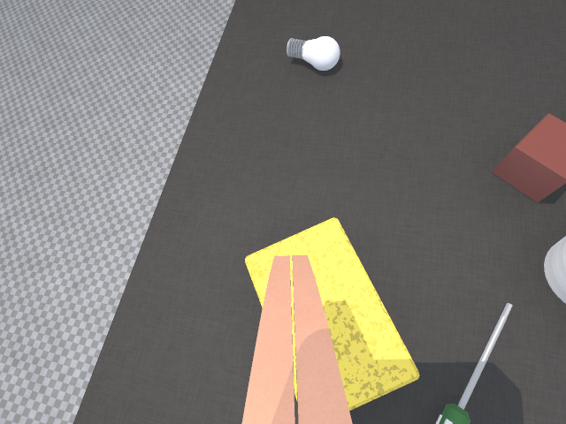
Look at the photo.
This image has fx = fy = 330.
the sponge seen at [347, 312] distance from the cube seen at [537, 160]:
16.4 cm
the sponge seen at [347, 312] observed depth:
20.4 cm
farther from camera (the spot at [499, 203] vs the bulb seen at [316, 51]):
the bulb seen at [316, 51]
the cube seen at [537, 160] z distance from camera:
21.9 cm
spatial distance the bulb seen at [316, 51] to the screwdriver seen at [457, 412]:
29.5 cm
the screwdriver seen at [457, 412] range from camera:
19.3 cm
camera depth of the spot at [85, 155]:
155.0 cm
the spot at [539, 384] depth from viewpoint:
20.4 cm
